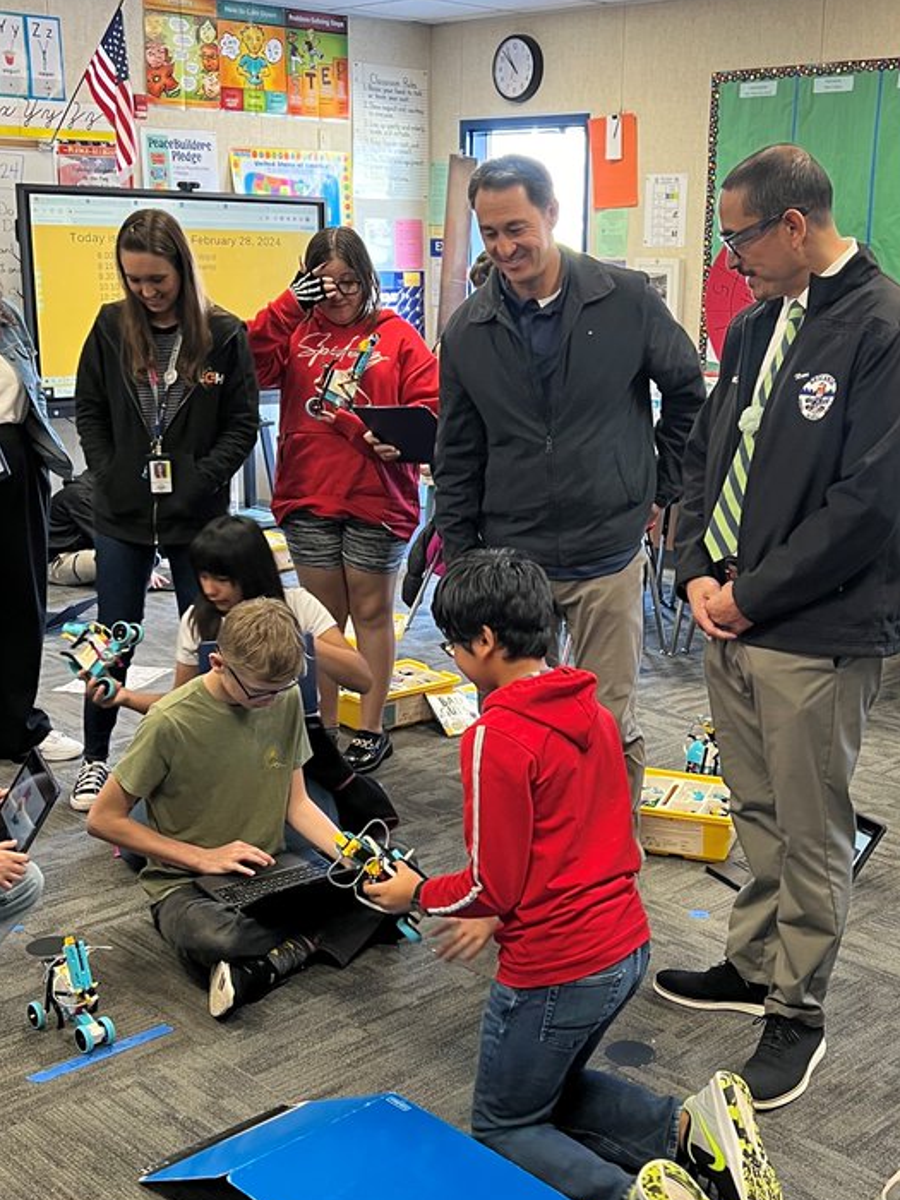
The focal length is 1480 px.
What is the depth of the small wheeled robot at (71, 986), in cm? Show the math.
Edge pixels: (80, 937), (80, 1051)
Real size ≈ 21.9 cm
Size in the image = 1051 - 937 = 114 px
Distance = focal length × real size / size in the image = 1480 × 21.9 / 114 = 284.3 cm
